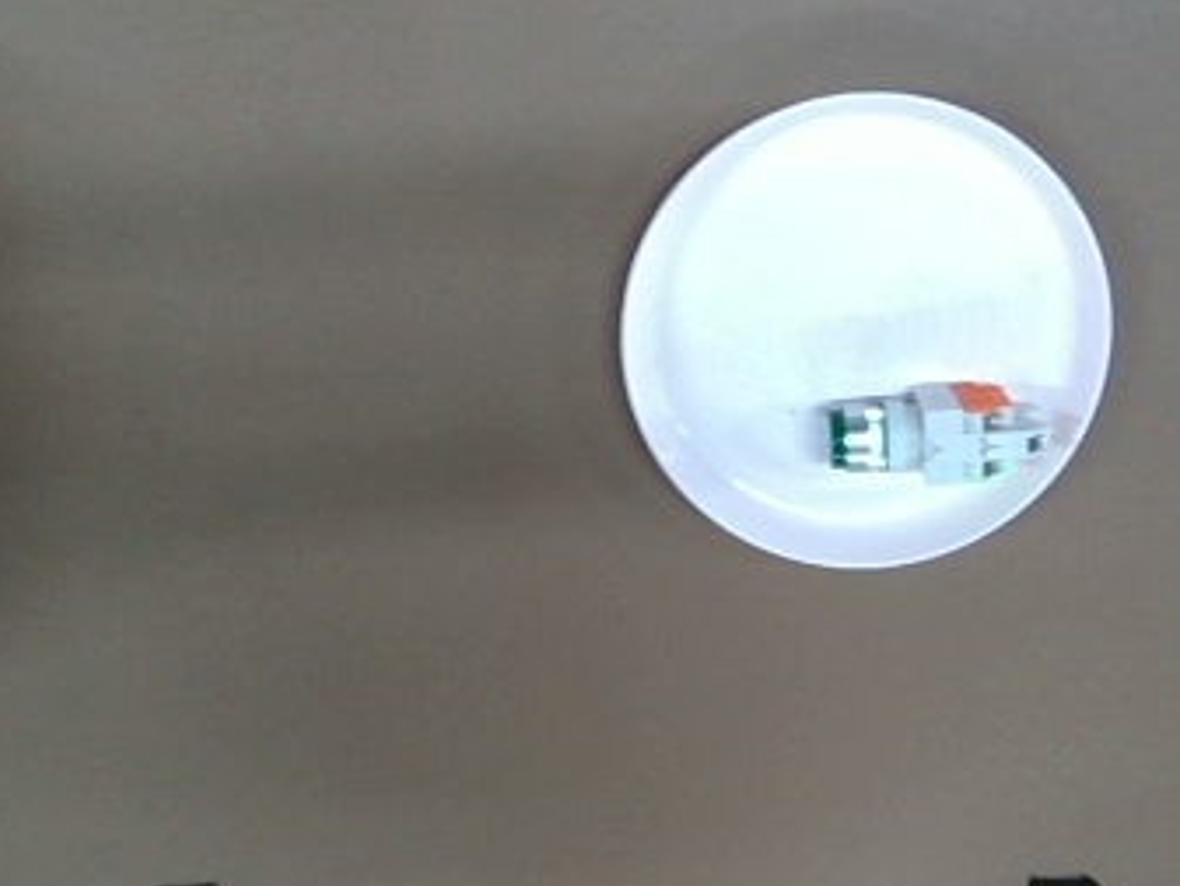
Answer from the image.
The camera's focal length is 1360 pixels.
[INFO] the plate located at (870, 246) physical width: 18.5 cm
